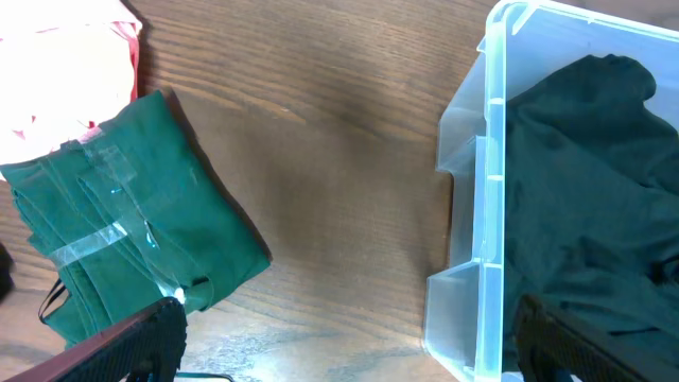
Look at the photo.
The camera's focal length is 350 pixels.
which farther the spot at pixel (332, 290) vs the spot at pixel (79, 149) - the spot at pixel (332, 290)
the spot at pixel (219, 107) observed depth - 0.328 m
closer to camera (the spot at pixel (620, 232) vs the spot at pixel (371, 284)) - the spot at pixel (620, 232)
